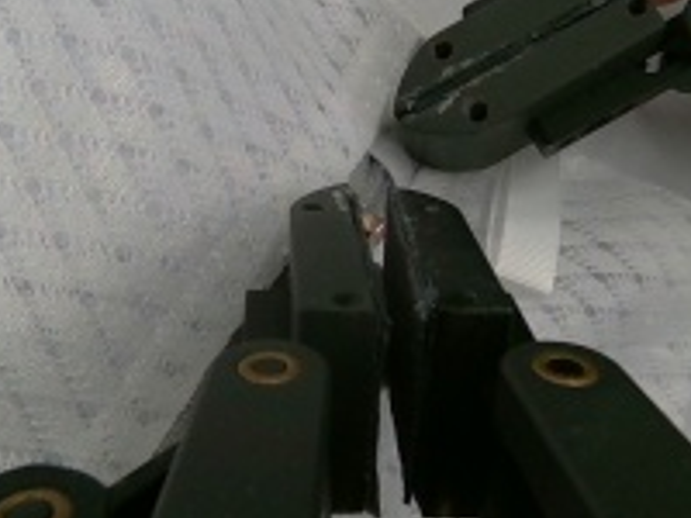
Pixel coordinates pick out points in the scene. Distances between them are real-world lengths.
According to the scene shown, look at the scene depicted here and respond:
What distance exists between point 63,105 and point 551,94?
0.07 m

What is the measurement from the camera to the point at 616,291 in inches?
5.07

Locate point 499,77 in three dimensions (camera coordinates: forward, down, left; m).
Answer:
(0.113, -0.027, -0.023)

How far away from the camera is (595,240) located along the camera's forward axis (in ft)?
0.43

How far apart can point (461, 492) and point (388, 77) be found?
7.9 centimetres

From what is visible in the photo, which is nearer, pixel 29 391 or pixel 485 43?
pixel 29 391

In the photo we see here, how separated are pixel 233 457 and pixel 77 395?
4.1cm

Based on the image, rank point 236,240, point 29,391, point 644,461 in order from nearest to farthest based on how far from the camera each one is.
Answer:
point 644,461
point 29,391
point 236,240

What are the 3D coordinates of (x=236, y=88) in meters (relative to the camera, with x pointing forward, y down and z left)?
(0.118, -0.027, 0.017)

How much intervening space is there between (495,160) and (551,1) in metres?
0.03

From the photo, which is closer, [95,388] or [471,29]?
[95,388]

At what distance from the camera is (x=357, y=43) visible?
0.13 metres

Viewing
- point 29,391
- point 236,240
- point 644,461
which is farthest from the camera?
point 236,240

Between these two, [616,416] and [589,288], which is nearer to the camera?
[616,416]

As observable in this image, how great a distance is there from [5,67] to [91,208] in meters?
0.02

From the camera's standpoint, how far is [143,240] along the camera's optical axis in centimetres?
10.3

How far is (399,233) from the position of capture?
0.10 metres

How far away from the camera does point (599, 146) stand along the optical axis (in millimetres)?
166

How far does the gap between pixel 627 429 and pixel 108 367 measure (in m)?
0.06

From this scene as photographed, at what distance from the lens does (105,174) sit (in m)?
0.10

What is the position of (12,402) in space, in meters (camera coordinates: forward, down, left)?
(0.088, 0.017, 0.040)

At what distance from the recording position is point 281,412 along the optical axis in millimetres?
66

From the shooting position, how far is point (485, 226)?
0.13 meters
